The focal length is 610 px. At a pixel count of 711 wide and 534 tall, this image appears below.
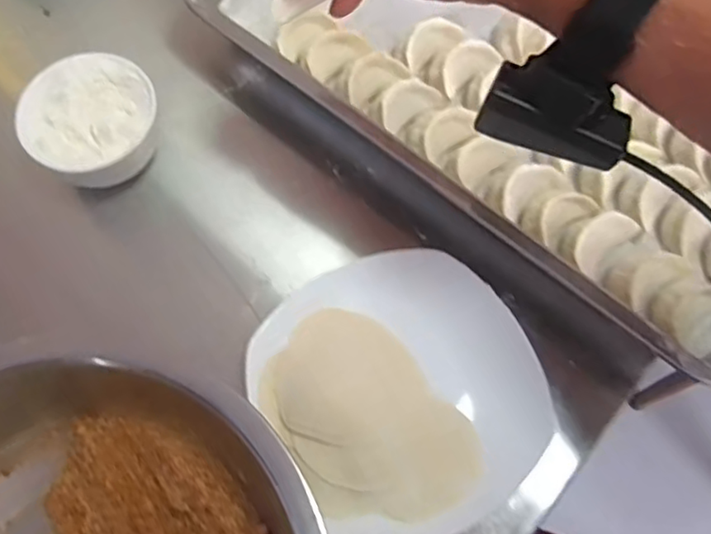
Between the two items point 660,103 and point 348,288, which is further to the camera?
point 348,288

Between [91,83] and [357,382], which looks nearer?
[357,382]

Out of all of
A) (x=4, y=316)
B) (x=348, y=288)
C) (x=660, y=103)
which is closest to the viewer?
(x=660, y=103)

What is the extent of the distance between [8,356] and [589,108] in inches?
40.01

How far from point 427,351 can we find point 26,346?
0.871 m

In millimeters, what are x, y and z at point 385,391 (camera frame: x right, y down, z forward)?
(19, 81, 393)

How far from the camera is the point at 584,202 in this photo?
453 mm

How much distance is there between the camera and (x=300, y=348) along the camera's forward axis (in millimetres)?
398

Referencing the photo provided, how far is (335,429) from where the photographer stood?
0.371m

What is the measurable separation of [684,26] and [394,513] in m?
0.285

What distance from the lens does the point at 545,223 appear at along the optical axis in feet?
1.457

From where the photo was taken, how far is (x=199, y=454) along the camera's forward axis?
0.370 meters

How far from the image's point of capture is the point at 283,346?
0.402 m

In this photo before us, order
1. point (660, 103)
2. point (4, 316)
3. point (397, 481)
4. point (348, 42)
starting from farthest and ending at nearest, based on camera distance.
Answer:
point (4, 316) → point (348, 42) → point (397, 481) → point (660, 103)

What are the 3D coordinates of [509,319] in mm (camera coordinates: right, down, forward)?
(102, 36, 409)

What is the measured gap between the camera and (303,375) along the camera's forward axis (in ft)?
1.277

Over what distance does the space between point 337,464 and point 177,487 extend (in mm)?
99

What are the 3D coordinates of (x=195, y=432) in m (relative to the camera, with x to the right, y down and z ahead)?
(-0.099, 0.103, 0.367)

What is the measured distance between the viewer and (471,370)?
40.3 cm

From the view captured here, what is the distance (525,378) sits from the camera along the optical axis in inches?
15.74

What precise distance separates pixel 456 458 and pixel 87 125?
34.6 centimetres

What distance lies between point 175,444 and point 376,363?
0.451 feet
